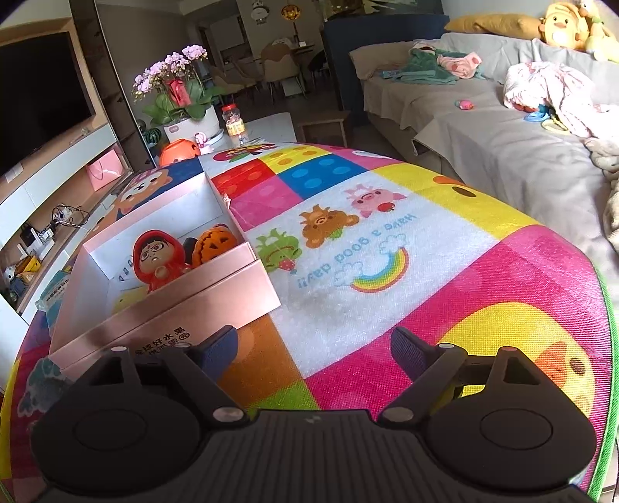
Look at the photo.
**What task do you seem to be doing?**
I seem to be tidying up small toys by putting them in a box, or taking them out of it.

**So how far is the mat at pixel 387,231 from the orange pumpkin toy at pixel 214,245 in inches?**
6

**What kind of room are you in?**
I am in a home living room with a sofa and a wall-mounted television.

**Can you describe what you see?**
My open black gripper is over a colorful cartoon-patterned mat with an open pink box holding small toys, with a potted orchid behind it and a sofa with clothes and yellow plush toys to the right.

**Check whether point 431,43 lies at a greater depth than the mat at pixel 387,231. Yes or no?**
Yes.

